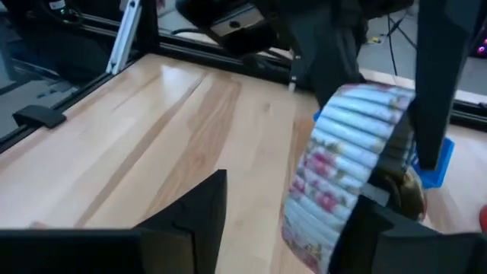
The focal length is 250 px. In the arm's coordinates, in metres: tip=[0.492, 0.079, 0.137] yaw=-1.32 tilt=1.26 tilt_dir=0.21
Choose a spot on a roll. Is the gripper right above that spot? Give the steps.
Roll: pixel (343, 167)
Spot straight below the gripper: below the image
Offset right in the image ≈ 0.015 m
Offset up in the image ≈ -0.023 m, after correcting for the viewing angle (in raw pixels, the point is above the landing spot)
Image right, in the arm's axes = (cos(yaw), sin(yaw)) = (cos(-1.32), sin(-1.32)) = (0.248, -0.969)
Image up, in the arm's axes = (-sin(yaw), cos(yaw)) = (0.969, 0.248)
Move = offset right × image right + offset up × image up = 0.015 × (0.248, -0.969) + (-0.023) × (0.969, 0.248) = (-0.019, -0.020) m
Target = tip + move = (0.492, 0.079) + (-0.019, -0.020) = (0.473, 0.059) m
Length of the move = √((-0.019)² + (-0.020)²) = 0.028 m
Lined up (within 0.02 m)? 0.028 ≥ 0.02, so no
